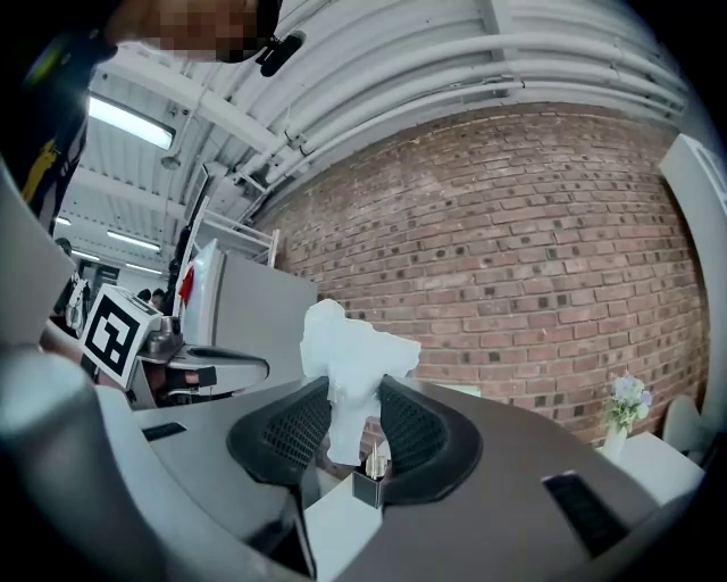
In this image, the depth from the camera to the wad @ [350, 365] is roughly 11 centimetres.
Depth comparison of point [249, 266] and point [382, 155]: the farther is point [382, 155].
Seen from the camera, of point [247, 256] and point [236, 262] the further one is point [247, 256].
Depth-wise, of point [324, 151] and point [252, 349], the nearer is point [252, 349].
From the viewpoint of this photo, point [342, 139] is 95 centimetres away.
